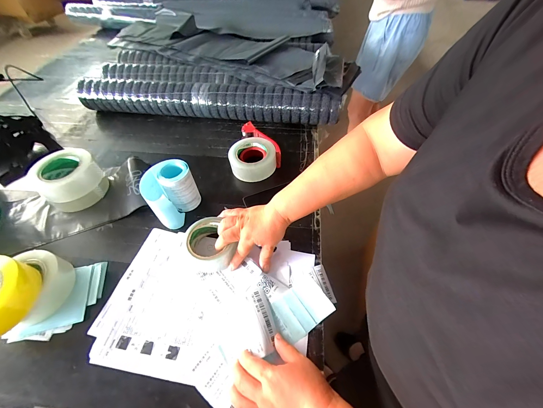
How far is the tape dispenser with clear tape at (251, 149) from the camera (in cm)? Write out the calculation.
Edges: (234, 143), (272, 174)
Real span: about 12.9 cm
Span in pixels = sqrt((272 - 234)^2 + (174 - 143)^2) = 49 px
Focal length: about 230 px
Distance = focal length * real span / span in pixels = 230 * 12.9 / 49 = 60.6 cm
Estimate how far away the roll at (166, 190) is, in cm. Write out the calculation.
Edges: (145, 172), (184, 224)
Real span: about 14.2 cm
Span in pixels = sqrt((184 - 145)^2 + (224 - 172)^2) = 65 px
Distance = focal length * real span / span in pixels = 230 * 14.2 / 65 = 50.2 cm
